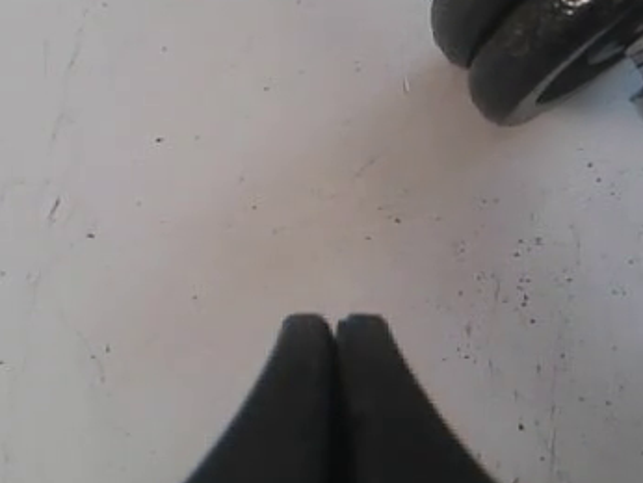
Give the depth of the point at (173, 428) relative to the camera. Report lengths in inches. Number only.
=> 8.7
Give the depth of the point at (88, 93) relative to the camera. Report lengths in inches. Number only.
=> 8.8
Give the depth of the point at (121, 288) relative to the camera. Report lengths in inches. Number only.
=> 8.7
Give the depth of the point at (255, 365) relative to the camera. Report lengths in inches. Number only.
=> 8.9
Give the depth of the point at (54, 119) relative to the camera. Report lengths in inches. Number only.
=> 8.7
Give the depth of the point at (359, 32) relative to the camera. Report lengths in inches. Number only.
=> 9.5
